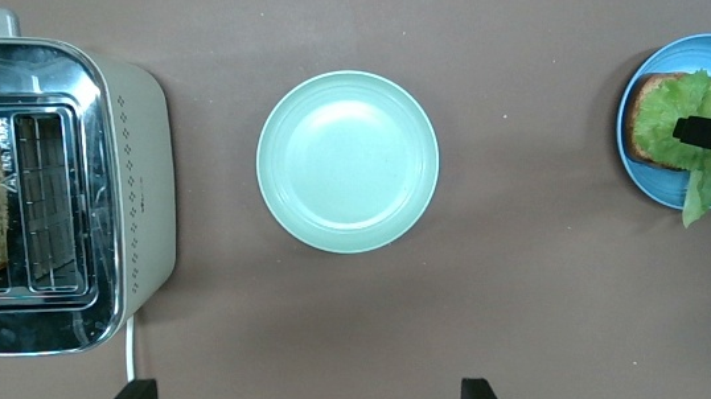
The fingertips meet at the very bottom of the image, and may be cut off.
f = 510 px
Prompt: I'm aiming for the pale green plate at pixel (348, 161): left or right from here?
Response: right

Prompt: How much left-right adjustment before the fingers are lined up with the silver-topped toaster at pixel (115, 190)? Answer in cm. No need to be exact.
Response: 17 centimeters to the left

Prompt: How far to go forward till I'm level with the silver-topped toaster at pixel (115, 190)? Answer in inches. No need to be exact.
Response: 9 inches

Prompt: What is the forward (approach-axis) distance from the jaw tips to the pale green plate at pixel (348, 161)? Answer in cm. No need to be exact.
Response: 42 centimeters

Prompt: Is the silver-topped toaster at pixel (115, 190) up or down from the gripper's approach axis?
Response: up

